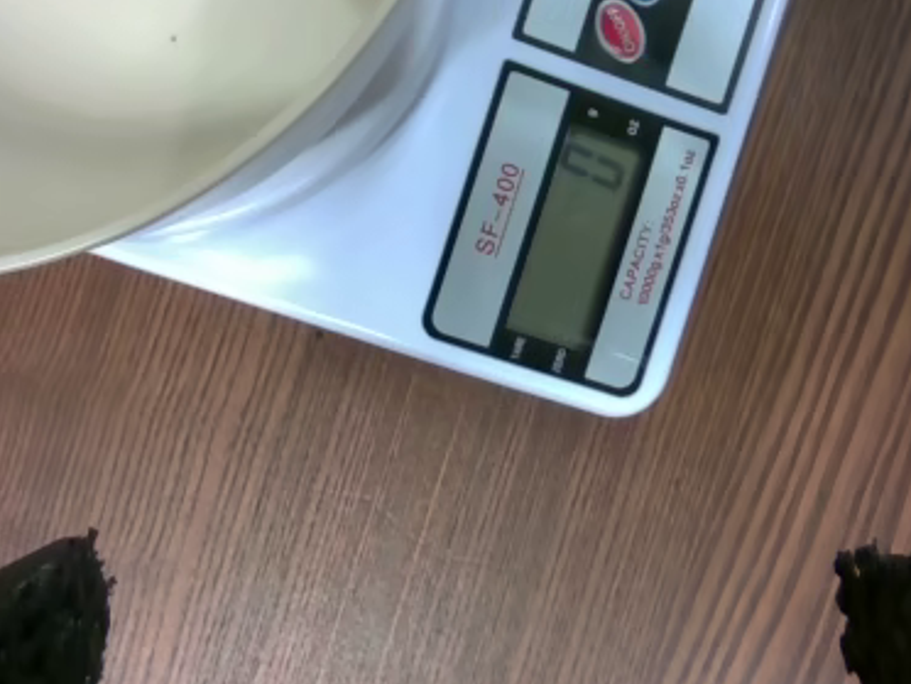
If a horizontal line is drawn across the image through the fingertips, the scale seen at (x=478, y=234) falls above it.
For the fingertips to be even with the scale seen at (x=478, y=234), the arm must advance 10.6 centimeters.
